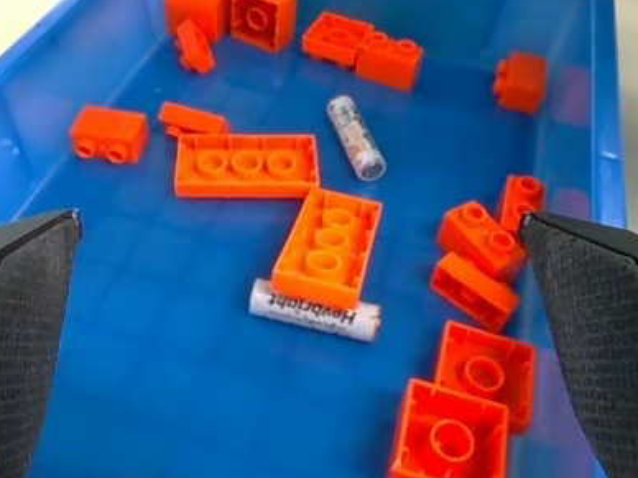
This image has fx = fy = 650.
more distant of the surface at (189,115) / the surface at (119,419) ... The surface at (189,115)
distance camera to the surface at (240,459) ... 0.20m
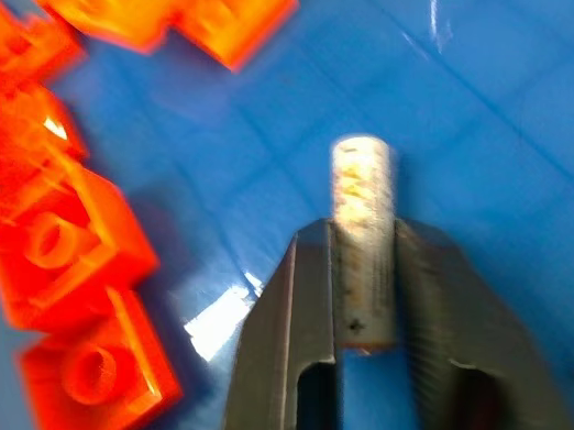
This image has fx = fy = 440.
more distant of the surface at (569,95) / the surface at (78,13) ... The surface at (78,13)
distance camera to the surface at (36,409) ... 0.10m
